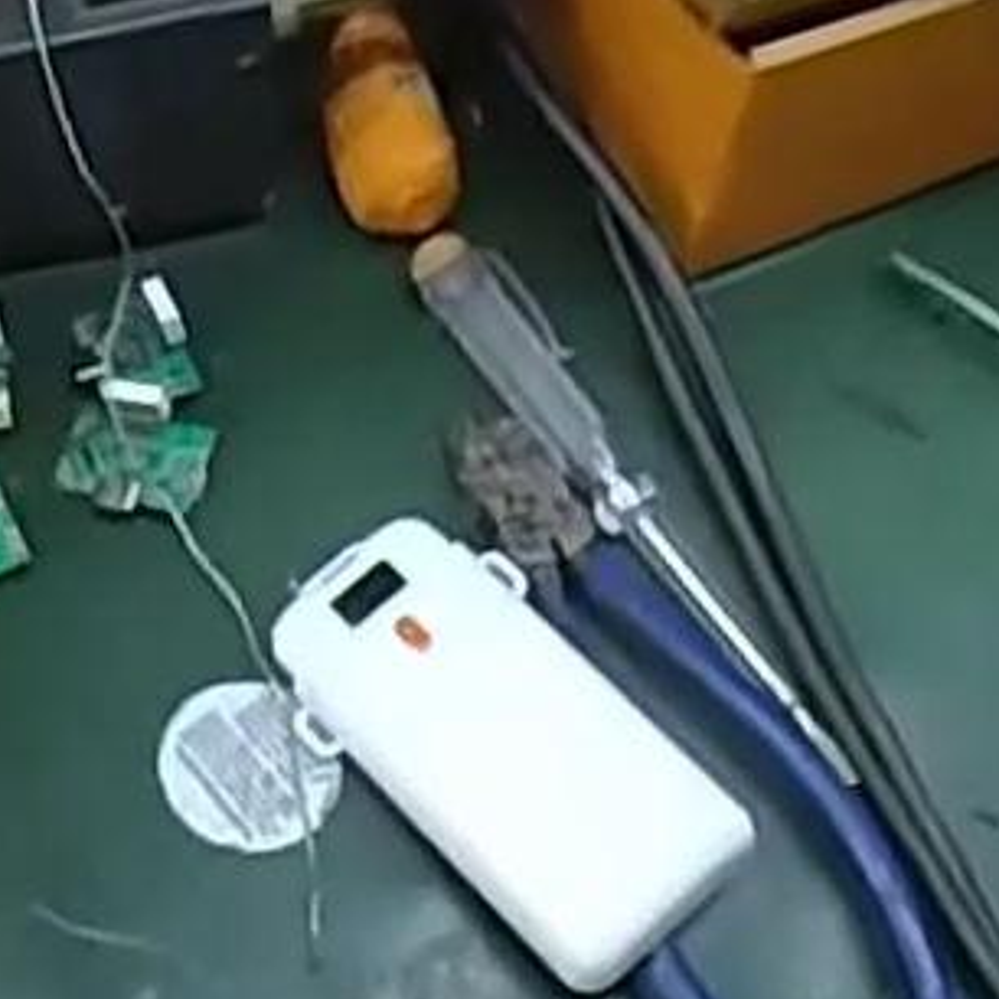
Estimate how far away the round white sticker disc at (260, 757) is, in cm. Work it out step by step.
Endpoints: (155, 770), (342, 770)
Actual size ≈ 3.6 cm
Size in pixels = 342 − 155 = 187 px
Focal length ≈ 2060 px
Distance = focal length × actual size / size in pixels = 2060 × 3.6 / 187 = 39.7 cm
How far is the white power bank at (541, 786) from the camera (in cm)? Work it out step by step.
Endpoints: (323, 565), (681, 929)
Actual size ≈ 9.7 cm
Size in pixels = √((681 − 323)² + (929 − 565)²) = 511 px
Distance = focal length × actual size / size in pixels = 2060 × 9.7 / 511 = 39.1 cm
